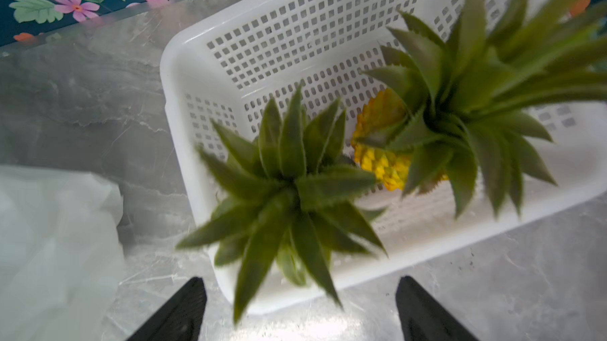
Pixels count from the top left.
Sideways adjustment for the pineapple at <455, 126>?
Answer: 8.2 cm right
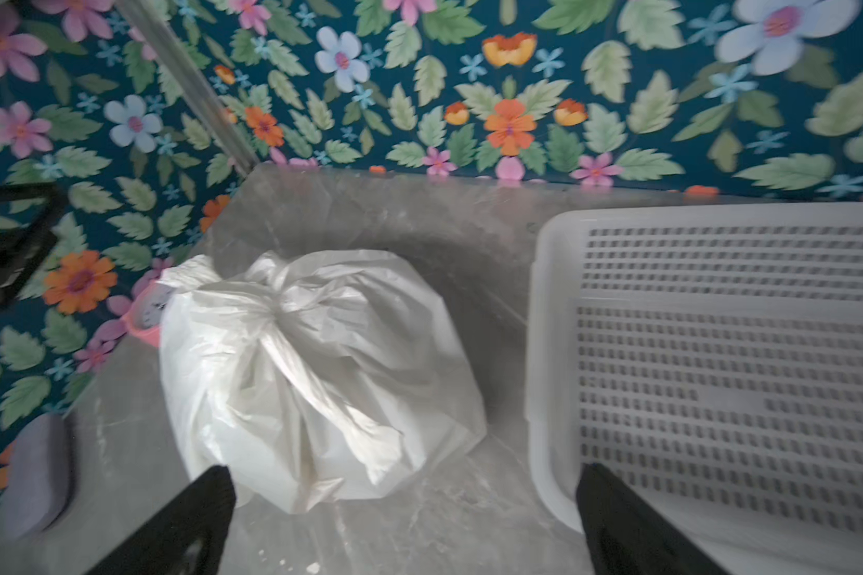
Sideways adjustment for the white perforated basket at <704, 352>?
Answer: 30.1 cm right
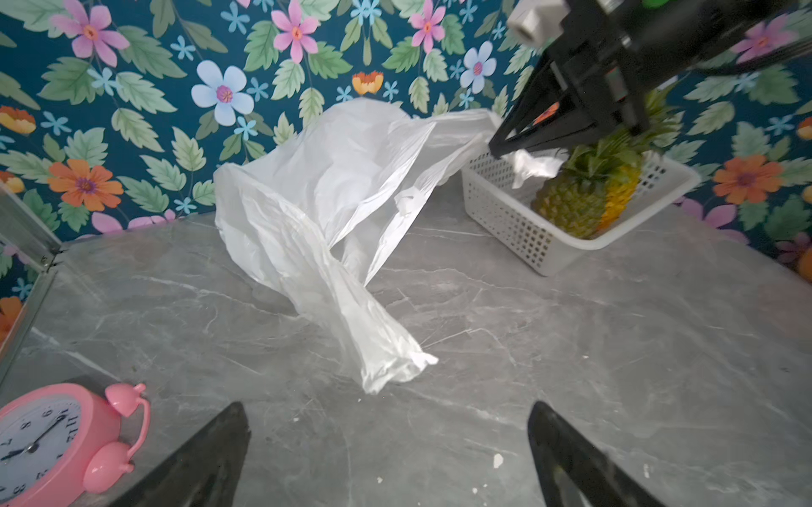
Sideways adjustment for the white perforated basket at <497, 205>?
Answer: 16.1 cm right
